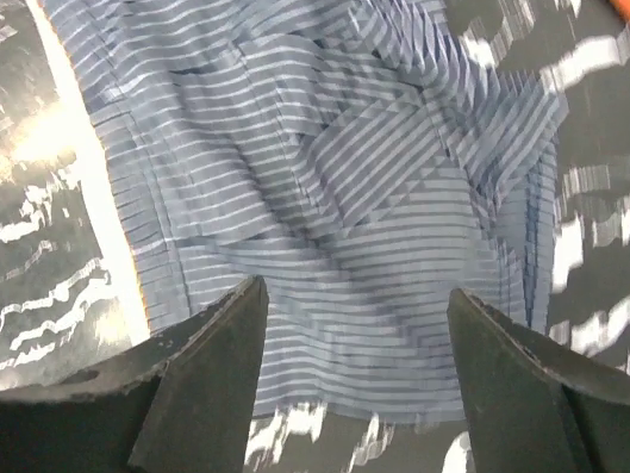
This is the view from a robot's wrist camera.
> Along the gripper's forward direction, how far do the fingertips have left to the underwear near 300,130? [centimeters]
roughly 12.4 cm
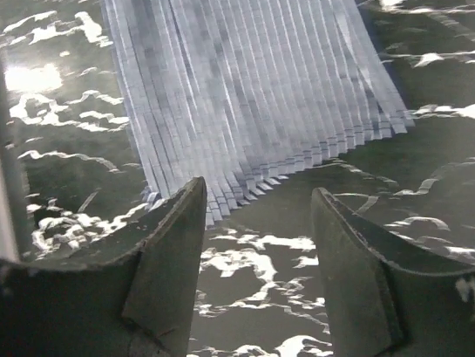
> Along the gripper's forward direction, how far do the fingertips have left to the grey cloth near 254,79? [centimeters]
roughly 11.2 cm
